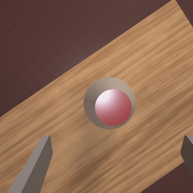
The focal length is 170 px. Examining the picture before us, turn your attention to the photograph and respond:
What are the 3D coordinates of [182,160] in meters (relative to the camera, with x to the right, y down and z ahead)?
(0.147, 0.110, 0.285)

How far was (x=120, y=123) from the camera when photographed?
0.458 ft

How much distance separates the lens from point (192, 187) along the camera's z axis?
0.288 metres

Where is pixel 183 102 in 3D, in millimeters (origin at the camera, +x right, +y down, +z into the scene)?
(147, 10, 281)

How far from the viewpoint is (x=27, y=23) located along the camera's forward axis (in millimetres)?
280

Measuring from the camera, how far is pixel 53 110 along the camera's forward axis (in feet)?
0.933

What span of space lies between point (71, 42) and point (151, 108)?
170 millimetres

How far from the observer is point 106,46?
279 millimetres

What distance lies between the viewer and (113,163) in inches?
11.29

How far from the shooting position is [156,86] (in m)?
0.281

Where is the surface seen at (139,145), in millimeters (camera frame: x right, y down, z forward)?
(73, 82, 285)

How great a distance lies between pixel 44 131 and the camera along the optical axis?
28.6 cm

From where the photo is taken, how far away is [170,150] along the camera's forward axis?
285 millimetres

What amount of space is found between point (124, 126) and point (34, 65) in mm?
176

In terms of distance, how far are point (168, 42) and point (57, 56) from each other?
0.183 metres

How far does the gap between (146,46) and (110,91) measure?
0.175 m
